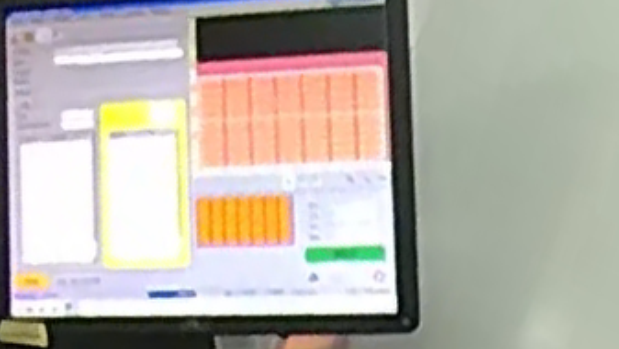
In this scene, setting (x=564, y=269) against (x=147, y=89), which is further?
(x=564, y=269)

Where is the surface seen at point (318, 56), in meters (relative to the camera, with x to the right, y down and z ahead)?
(0.008, -0.103, 1.086)

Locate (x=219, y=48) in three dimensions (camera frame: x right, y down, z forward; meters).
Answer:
(-0.080, -0.111, 1.098)

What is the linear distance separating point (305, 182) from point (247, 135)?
68mm

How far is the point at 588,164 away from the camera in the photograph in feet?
4.106

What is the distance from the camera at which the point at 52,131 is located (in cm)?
112.0

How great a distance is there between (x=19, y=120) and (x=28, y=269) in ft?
0.451

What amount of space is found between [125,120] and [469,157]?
0.328m

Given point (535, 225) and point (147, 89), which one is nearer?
point (147, 89)

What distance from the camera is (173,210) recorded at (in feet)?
3.655

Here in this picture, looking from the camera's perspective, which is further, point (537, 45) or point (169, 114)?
point (537, 45)

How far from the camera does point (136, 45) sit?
1.109 m

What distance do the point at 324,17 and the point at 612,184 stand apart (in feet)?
1.200

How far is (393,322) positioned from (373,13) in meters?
0.263

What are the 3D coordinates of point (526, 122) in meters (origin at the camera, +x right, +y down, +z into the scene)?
(0.208, -0.051, 1.225)

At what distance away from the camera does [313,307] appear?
1087 millimetres

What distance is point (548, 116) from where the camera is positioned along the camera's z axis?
1.232 meters

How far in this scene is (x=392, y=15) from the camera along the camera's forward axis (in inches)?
41.58

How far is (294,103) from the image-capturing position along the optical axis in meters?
1.083

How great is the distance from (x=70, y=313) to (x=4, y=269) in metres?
0.085

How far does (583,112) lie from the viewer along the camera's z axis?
1.241 metres
